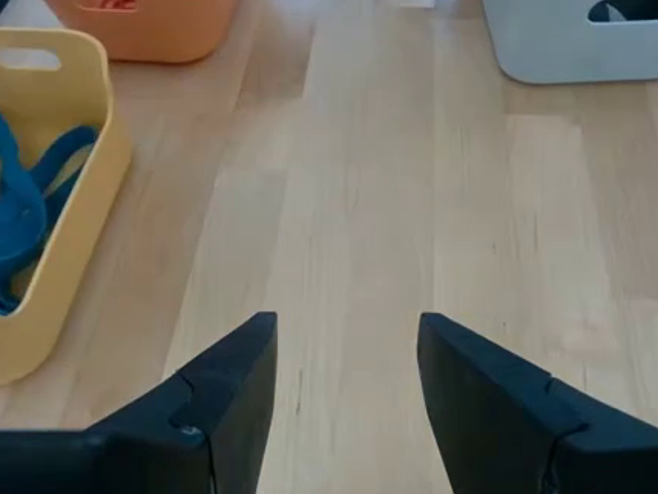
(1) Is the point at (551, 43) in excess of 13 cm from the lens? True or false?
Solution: True.
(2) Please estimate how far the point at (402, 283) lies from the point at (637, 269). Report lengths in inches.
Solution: Approximately 5.0 in.
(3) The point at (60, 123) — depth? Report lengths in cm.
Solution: Approximately 33.6 cm.
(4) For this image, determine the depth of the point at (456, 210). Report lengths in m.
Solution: Approximately 0.302 m.
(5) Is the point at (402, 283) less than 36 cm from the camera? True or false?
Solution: True.
